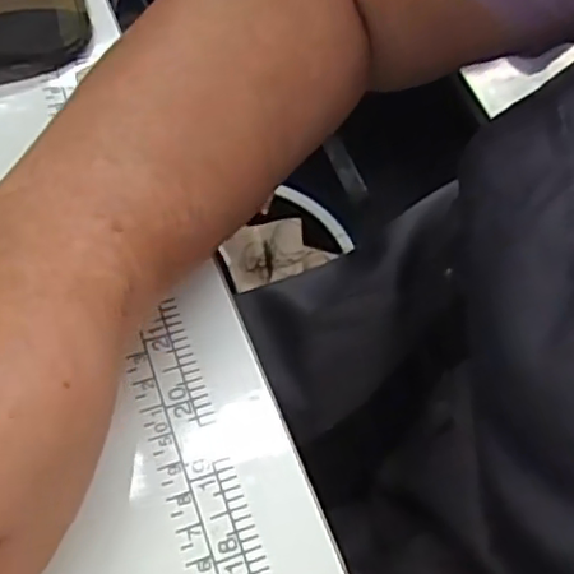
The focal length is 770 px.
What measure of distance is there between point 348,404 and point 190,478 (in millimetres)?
198

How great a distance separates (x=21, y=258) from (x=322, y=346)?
27.3 cm

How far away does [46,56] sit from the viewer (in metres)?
0.315

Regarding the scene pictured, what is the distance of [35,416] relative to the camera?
0.185 metres

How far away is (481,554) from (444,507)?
28 mm

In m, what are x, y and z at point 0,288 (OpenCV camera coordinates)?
(-0.077, 0.001, 0.202)

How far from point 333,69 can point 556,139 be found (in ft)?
0.284

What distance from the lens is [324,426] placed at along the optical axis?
0.436 m

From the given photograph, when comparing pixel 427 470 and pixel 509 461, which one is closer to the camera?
pixel 509 461

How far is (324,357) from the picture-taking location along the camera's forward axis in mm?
456

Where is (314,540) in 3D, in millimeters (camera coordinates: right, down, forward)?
(8, 76, 240)

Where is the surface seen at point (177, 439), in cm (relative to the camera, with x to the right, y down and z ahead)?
(-3.5, 4.9, 25.0)

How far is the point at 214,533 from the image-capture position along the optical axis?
0.780 feet

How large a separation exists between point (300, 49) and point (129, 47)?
2.53 inches

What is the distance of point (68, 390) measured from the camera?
19.4cm

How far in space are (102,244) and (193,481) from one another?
0.082 metres

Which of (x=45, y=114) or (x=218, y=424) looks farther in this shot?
(x=45, y=114)

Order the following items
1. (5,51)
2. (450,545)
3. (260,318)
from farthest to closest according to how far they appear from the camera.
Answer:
(260,318), (450,545), (5,51)

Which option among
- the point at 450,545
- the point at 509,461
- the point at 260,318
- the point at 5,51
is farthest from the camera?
the point at 260,318

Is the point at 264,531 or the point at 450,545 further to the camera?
the point at 450,545

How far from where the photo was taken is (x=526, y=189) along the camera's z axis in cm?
27.0

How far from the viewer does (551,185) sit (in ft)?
0.849

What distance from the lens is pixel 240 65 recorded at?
0.876 ft
